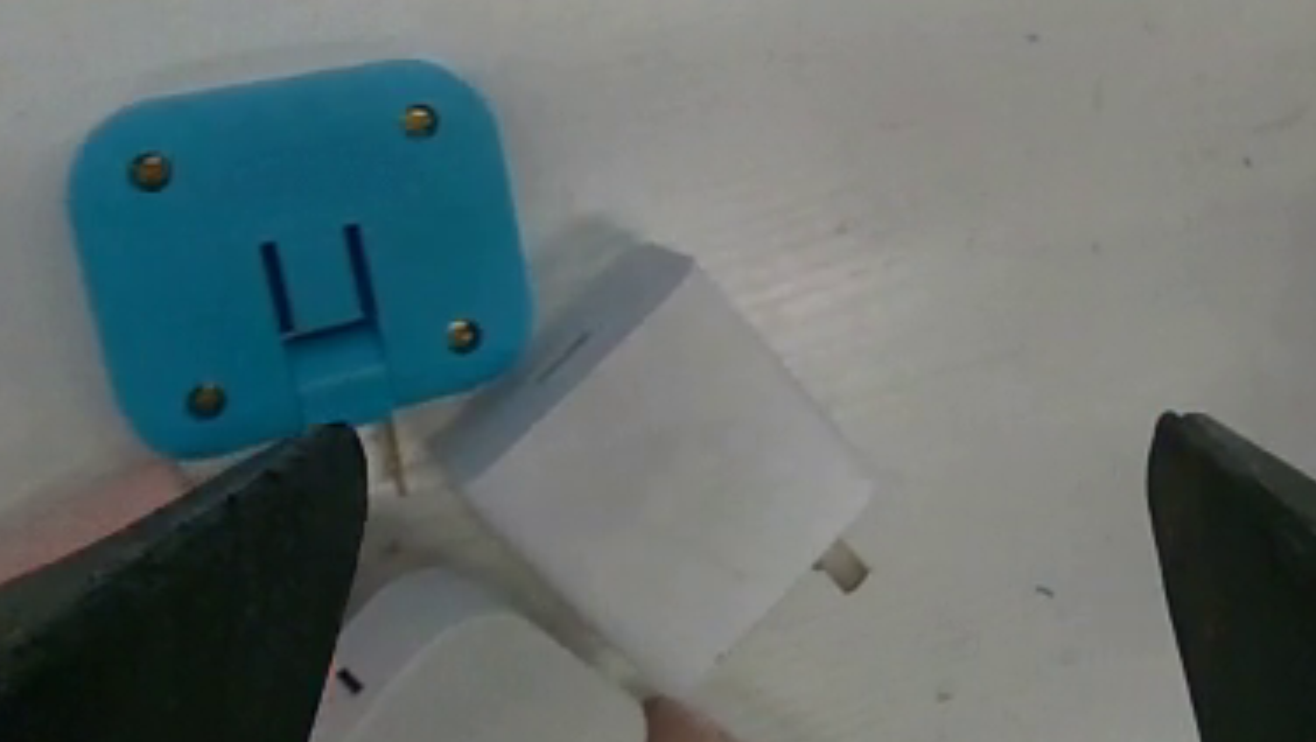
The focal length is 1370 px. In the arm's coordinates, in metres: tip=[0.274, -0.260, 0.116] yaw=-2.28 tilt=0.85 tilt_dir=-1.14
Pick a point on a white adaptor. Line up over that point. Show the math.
White adaptor: pixel (652, 460)
Where the gripper would land: (550, 310)
Offset right in the picture ≈ 0.013 m
Offset up in the picture ≈ -0.023 m
Picture right, in the arm's axes = (cos(yaw), sin(yaw)) = (cos(-2.28), sin(-2.28)) = (-0.651, -0.759)
Picture up, in the arm's axes = (-sin(yaw), cos(yaw)) = (0.759, -0.651)
Move = offset right × picture right + offset up × picture up = 0.013 × (-0.651, -0.759) + (-0.023) × (0.759, -0.651) = (-0.026, 0.005) m
Goal = tip + move = (0.274, -0.260) + (-0.026, 0.005) = (0.248, -0.255) m
Length of the move = √((-0.026)² + 0.005²) = 0.026 m
Already lined up (within 0.02 m)? 0.026 ≥ 0.02, so no
